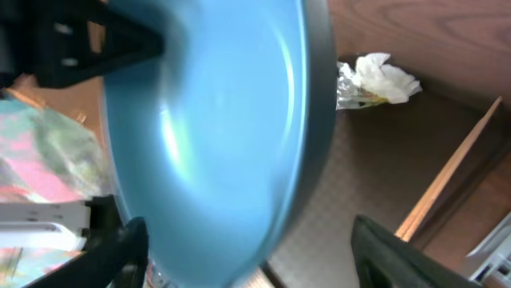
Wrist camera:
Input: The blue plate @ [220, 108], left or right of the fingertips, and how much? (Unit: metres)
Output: 0.021 left
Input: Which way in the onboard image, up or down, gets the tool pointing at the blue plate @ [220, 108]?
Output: up
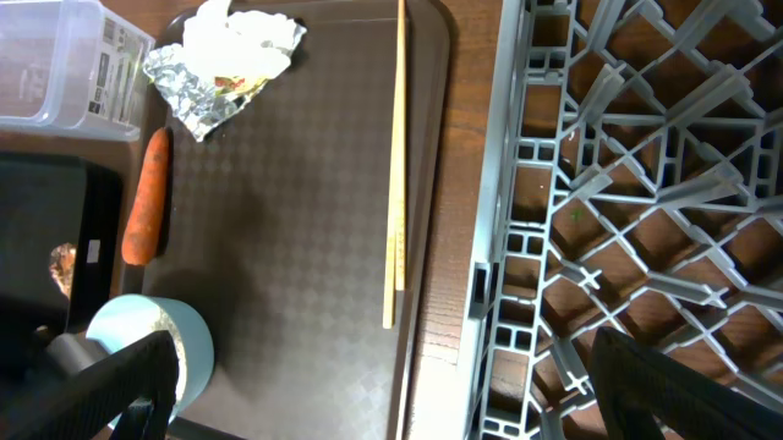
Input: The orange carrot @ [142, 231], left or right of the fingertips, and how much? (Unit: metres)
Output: 0.233 left
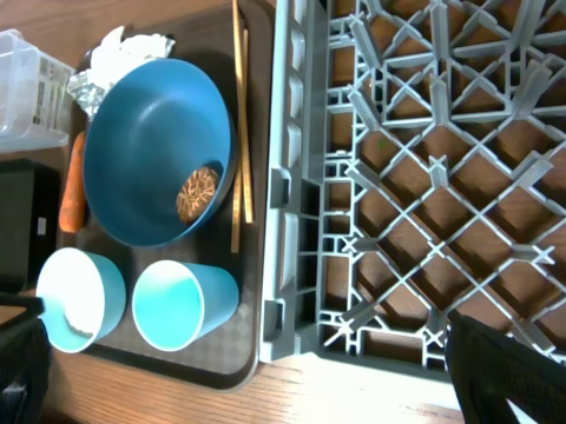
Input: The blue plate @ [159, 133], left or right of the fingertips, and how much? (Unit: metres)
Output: 0.113 left
